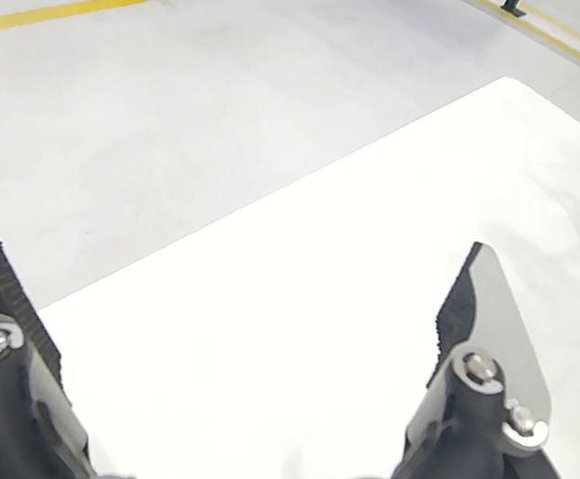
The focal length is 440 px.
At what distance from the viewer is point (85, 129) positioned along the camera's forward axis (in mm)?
1266

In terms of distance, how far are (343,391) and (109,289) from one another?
0.184 meters

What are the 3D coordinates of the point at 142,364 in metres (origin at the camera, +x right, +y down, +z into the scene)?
(-0.097, 0.083, 0.284)

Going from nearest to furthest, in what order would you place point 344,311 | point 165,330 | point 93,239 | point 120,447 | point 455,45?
point 120,447 < point 165,330 < point 344,311 < point 93,239 < point 455,45

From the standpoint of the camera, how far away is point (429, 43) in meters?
2.251

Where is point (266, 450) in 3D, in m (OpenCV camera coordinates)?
(-0.015, 0.133, 0.280)

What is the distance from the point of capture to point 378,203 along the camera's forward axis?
461 millimetres

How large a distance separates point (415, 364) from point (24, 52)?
5.418ft

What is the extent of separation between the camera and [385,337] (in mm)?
365

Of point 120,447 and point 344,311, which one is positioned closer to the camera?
point 120,447

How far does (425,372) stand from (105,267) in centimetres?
84.5

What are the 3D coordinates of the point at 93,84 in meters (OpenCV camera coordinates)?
(-0.659, -0.523, 1.401)

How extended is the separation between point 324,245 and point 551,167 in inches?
15.21

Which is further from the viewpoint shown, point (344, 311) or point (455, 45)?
point (455, 45)

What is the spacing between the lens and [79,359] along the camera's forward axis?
0.893 feet

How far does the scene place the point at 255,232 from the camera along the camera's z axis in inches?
15.22

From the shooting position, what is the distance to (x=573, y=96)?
2284 millimetres

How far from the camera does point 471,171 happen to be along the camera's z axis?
54.8 cm

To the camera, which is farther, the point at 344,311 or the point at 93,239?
the point at 93,239

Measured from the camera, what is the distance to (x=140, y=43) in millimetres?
1620

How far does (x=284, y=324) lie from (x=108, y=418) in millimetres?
141

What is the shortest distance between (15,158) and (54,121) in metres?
0.186

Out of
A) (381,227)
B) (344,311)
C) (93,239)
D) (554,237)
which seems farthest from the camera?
(93,239)
